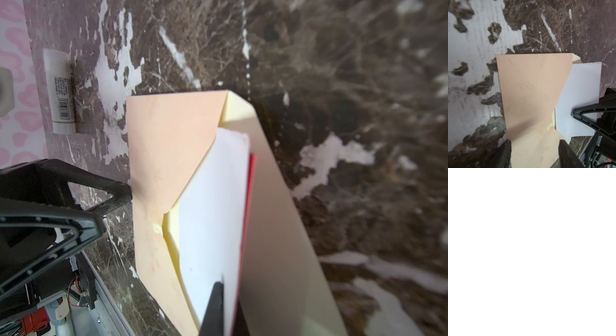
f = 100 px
What's the depth of the letter at (580, 95) in this frame? Round it. -> around 6 inches
the move, not forward, that aims the claw at the letter at (580, 95)? Round it. -> 3 inches right, then 0 inches up
